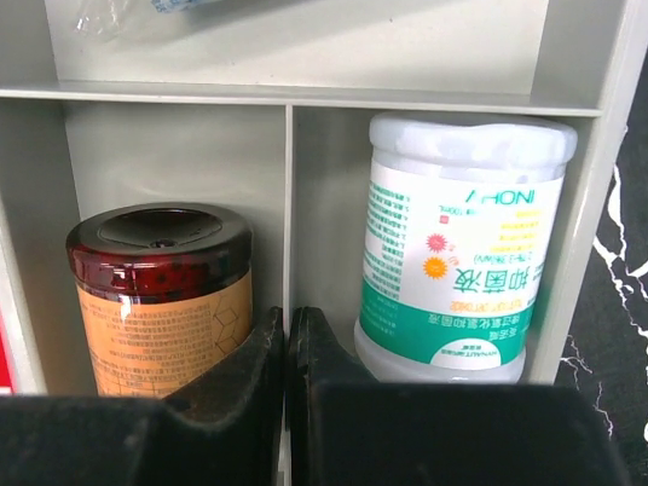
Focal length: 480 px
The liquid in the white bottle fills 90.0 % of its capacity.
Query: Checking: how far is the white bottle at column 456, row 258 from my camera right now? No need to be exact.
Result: 0.11 m
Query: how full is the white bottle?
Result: 90.0 %
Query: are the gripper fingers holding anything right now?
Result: No, nothing held
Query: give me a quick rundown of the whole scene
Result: A pale grey divided tray holds a dark reddish-brown bottle with an orange label on the left and a white bottle with a white and green label on the right. Part of a clear plastic item and something blue show in the upper compartment. Dark gripper fingers reach in from the bottom, and a black surface with white veins is visible at the right.
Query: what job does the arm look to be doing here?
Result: Picking or placing bottles in a divided tray
